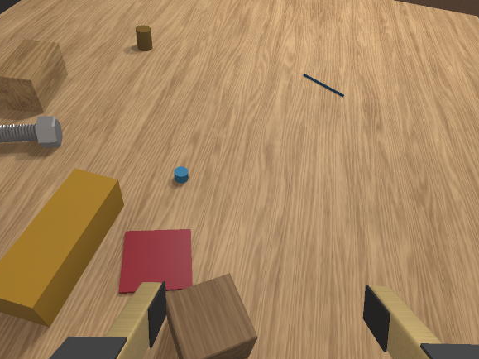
[request] What would it take, sideways and vertically, for the arm to point at the block @ (x=31, y=75)?
[reply] 265 mm to the left and 151 mm up
[request] Find the gripper-frame vertical offset from the pointing axis to the bolt.
[reply] 84 mm up
[request] The tile @ (x=156, y=259) on the left side of the tool? (Y/N)
[reply] Y
[request] Right or left: which way to slide the gripper toward the block @ (x=209, y=327)?
[reply] Left
[request] gripper to the cap: go left or go right?
[reply] Left
